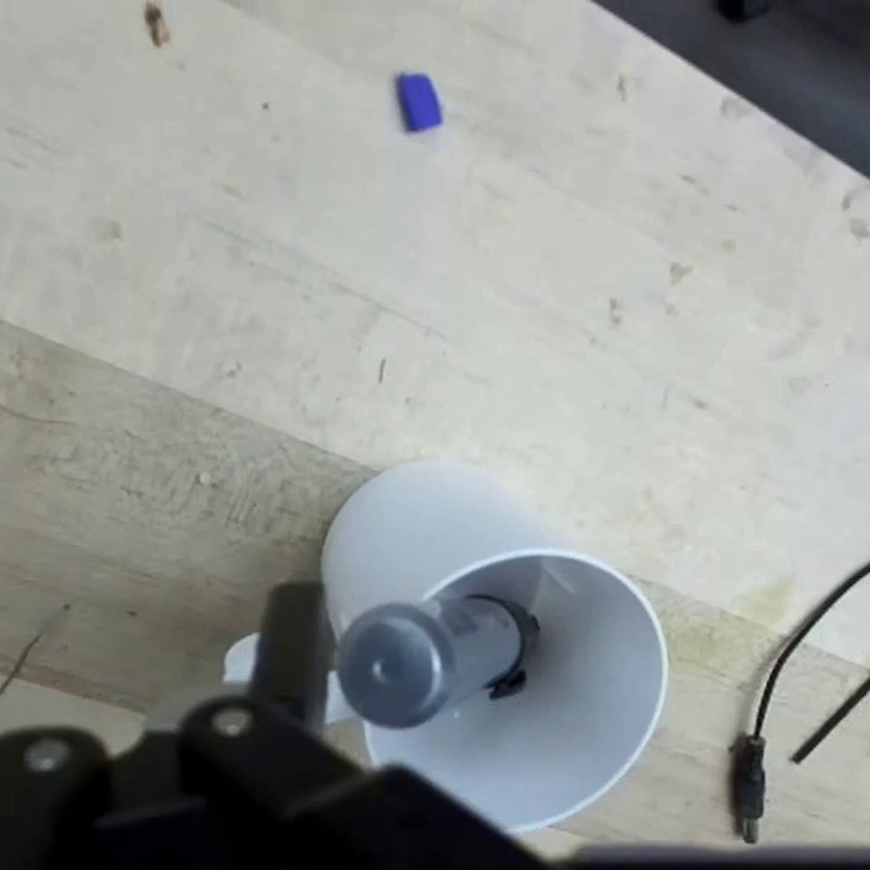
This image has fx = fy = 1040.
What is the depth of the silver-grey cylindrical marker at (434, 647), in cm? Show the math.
Actual span ≈ 1.8 cm
Endpoints: (430, 600), (440, 710)
Span in the image = √((440 - 430)² + (710 - 600)²) = 110 px
Distance = focal length × actual span / span in the image = 1040 × 1.8 / 110 = 17.0 cm
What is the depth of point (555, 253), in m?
0.288
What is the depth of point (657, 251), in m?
0.295
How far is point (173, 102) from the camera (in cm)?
25.2
